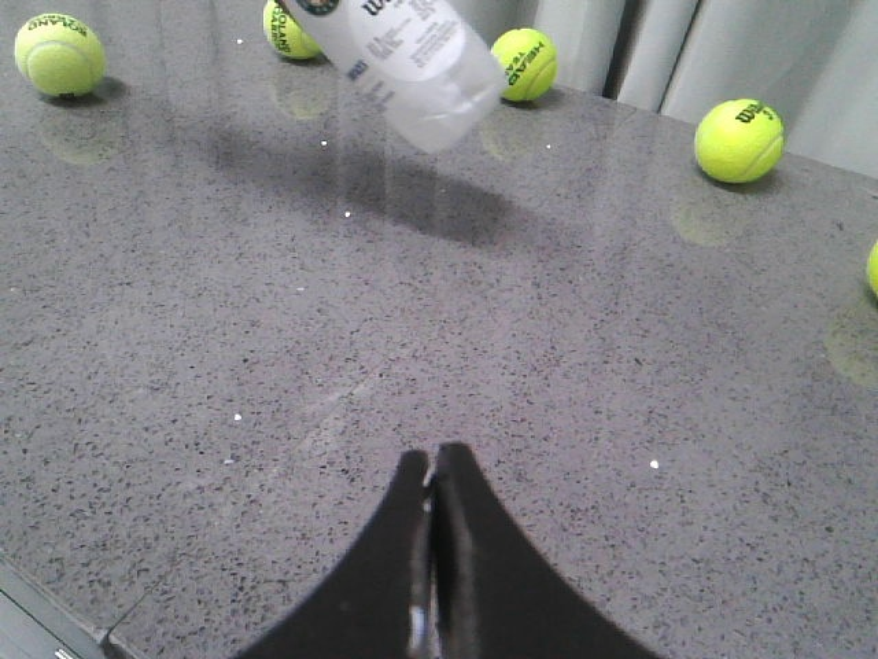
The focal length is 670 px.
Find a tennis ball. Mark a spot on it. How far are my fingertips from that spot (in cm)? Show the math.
Where the fingertips would meet: pixel (452, 499), depth ~ 11.7 cm
Tennis ball: pixel (526, 54), depth ~ 62.9 cm
Forward = object depth - fingertip depth = 62.9 - 11.7 = 51.2 cm
Right of the fingertips ~ 8.2 cm
Down from the fingertips ~ -27.2 cm
Distance = sqrt(forward**2 + right**2 + down**2) = sqrt(51.2**2 + 8.2**2 + (-27.2)**2) = 58.6 cm
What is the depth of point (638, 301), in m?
0.445
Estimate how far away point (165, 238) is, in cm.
45.3
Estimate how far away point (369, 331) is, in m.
0.401
